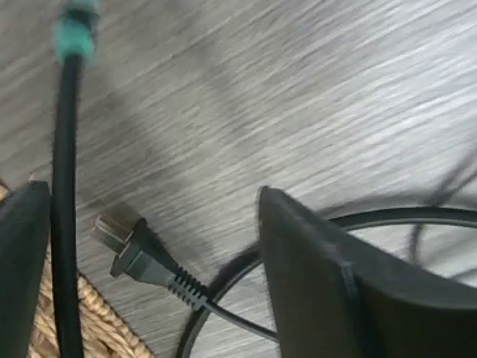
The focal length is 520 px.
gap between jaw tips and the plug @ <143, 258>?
3.0 inches
